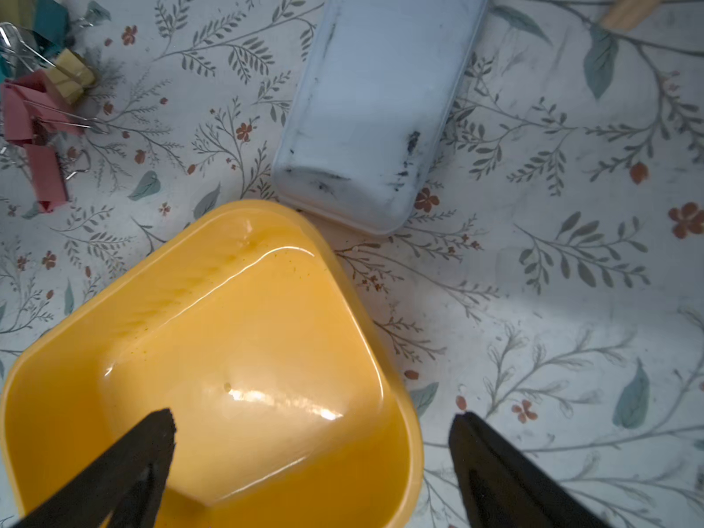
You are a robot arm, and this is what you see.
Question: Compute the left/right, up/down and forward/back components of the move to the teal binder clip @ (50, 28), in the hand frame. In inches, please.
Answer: Move 9.3 inches to the left, 5.6 inches up and 10.0 inches forward.

